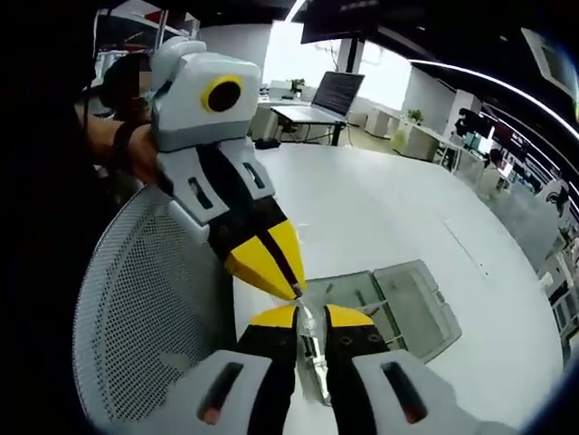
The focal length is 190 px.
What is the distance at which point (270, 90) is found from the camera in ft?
7.00

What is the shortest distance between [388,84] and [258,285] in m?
5.63

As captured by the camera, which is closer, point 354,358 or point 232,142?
point 354,358

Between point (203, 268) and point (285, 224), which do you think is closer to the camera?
point (285, 224)

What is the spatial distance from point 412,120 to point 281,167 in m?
4.46

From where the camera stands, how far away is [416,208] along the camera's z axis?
51.0 centimetres

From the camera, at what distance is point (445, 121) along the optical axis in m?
4.36

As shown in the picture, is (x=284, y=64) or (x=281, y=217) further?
(x=284, y=64)

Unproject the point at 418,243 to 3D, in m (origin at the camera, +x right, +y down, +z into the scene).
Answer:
(0.268, 0.052, 0.391)

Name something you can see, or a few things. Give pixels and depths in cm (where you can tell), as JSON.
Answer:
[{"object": "thin clear divider", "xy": [313, 355]}, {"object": "laptop", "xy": [336, 92], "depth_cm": 77.6}, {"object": "white table", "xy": [380, 208], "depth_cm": 47.4}, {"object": "clear guide fixture", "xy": [407, 304]}]

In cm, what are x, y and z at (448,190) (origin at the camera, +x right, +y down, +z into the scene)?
(66.9, -14.2, 69.8)

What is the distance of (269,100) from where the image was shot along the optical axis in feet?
6.58

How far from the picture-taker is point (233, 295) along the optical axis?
9.80 inches

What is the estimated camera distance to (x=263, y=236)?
0.12 metres

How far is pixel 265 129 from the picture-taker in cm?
205.9

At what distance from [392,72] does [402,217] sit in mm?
5385

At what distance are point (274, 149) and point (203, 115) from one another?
613 mm

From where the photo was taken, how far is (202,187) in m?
0.10
